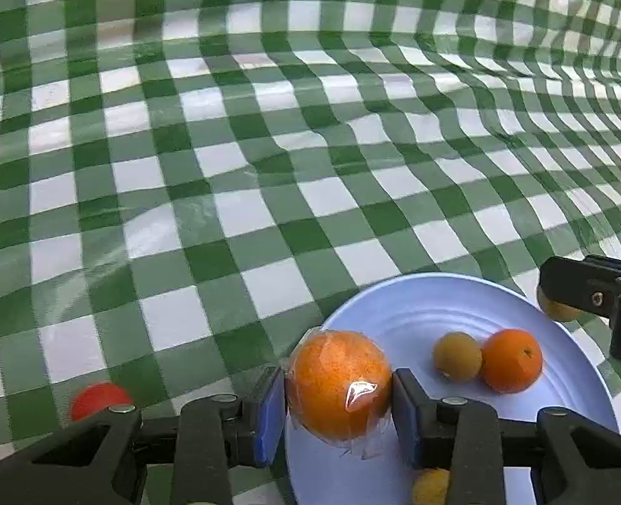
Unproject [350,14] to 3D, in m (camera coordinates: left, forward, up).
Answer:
(-0.038, 0.431, 0.244)

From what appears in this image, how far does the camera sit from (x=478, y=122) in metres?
0.415

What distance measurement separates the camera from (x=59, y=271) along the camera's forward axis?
23.7 centimetres

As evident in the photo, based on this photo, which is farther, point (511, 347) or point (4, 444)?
point (511, 347)

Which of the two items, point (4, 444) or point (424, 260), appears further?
point (424, 260)

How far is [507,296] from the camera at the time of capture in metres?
0.262

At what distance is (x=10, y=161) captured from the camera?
0.278 metres

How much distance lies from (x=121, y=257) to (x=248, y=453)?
7.41 inches

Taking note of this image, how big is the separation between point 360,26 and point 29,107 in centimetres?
33.0

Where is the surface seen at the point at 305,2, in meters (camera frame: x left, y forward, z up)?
(0.008, 0.403, 0.240)

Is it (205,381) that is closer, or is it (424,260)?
(205,381)

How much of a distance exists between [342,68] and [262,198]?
0.180 metres

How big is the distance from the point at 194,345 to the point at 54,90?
0.254 metres

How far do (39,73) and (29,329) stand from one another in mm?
237

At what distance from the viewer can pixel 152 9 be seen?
1.128 ft

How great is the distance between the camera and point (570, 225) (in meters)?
0.350

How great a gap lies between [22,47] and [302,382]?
0.359 meters

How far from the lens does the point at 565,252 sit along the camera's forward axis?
1.107 feet

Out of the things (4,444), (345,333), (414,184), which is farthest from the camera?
(414,184)

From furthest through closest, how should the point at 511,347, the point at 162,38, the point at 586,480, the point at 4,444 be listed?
1. the point at 162,38
2. the point at 511,347
3. the point at 4,444
4. the point at 586,480

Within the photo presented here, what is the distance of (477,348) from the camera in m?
0.236

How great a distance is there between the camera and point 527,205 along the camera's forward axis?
0.350 m

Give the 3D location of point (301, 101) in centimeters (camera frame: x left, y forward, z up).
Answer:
(0.8, 36.7, 12.3)
